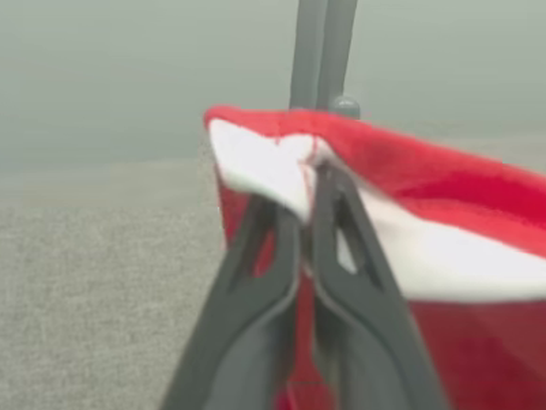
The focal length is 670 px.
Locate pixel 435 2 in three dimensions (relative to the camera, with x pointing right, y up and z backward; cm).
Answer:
(17.5, 21.9, -70.1)

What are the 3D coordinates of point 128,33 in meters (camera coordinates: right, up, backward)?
(-0.136, 0.163, -0.623)

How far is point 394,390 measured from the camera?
0.216 feet

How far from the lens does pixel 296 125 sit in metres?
0.099

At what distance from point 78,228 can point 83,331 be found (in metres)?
0.075

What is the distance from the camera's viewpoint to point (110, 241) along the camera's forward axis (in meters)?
0.323

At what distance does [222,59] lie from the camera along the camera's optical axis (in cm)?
66.5

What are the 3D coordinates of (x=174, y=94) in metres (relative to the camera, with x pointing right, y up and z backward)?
(-0.099, 0.113, -0.673)

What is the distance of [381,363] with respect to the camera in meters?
0.069

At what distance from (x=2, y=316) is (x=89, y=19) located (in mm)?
400

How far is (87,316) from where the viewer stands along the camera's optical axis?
27.9cm

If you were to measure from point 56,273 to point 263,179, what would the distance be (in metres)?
0.237

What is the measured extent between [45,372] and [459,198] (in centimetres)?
19.9

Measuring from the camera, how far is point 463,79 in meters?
0.772

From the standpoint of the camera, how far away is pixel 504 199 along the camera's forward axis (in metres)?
0.106

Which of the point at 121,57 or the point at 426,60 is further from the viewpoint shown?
the point at 426,60

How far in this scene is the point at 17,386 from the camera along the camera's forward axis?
0.249 metres

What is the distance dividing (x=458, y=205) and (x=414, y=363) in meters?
0.042
